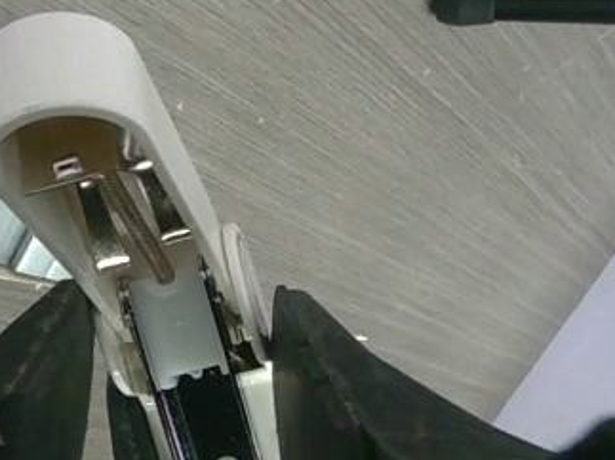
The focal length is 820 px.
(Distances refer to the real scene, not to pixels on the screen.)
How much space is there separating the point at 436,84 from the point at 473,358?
0.882ft

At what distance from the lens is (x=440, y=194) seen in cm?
47.2

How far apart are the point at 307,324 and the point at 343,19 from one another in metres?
0.246

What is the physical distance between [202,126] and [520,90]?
22.3 centimetres

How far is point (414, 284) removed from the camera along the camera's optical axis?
0.505 meters

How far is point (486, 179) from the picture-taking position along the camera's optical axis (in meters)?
0.500

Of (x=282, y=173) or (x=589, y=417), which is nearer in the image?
(x=282, y=173)

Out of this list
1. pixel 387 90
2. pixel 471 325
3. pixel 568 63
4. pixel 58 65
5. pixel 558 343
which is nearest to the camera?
pixel 58 65

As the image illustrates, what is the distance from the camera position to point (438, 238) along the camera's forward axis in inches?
19.51

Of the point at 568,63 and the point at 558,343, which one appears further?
the point at 558,343

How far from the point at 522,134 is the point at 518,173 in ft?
0.106

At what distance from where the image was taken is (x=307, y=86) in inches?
13.82

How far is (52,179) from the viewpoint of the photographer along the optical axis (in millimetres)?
110

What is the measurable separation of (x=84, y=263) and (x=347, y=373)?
0.159 feet

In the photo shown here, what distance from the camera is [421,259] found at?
19.44 inches

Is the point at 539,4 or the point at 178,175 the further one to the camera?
the point at 539,4

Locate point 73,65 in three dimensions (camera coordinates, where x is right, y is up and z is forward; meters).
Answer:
(-0.028, 0.020, 0.097)

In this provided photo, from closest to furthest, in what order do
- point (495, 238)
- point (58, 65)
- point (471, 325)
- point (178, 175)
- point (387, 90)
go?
point (58, 65) → point (178, 175) → point (387, 90) → point (495, 238) → point (471, 325)

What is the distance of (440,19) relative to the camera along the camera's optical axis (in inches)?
15.05

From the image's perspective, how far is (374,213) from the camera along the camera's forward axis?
436 mm

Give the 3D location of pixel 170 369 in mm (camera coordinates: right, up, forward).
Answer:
(-24, -25, 143)

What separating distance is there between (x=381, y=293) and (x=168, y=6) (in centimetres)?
24.9

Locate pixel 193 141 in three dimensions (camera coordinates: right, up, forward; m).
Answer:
(-0.045, 0.035, 0.321)
